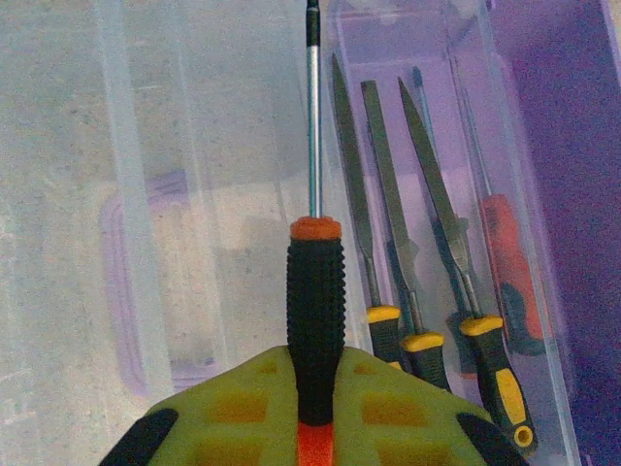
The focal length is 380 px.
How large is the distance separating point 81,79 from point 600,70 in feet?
0.987

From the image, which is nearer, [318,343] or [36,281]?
[318,343]

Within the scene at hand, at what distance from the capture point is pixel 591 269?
0.750ft

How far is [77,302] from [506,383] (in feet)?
0.746

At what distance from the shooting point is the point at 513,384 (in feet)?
0.515

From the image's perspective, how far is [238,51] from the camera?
243 mm

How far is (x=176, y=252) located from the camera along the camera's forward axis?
22.7 centimetres

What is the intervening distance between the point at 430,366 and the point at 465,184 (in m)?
0.140

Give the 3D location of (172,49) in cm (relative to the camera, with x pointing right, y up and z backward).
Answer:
(-8.8, 11.6, -23.8)

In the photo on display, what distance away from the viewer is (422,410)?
6.5 cm

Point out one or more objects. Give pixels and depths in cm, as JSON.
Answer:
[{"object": "black-handled screwdriver", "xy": [315, 302], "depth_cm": 7.9}]

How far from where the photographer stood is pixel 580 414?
239 mm

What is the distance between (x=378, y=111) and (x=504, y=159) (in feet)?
0.437

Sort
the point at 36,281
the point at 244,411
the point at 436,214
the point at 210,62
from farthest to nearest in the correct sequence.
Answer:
the point at 210,62 → the point at 36,281 → the point at 436,214 → the point at 244,411

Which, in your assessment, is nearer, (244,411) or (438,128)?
(244,411)

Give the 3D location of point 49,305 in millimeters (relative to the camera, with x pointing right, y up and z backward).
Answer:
(-151, -42, -216)

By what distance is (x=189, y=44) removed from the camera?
23.9 cm

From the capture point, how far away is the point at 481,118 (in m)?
0.258
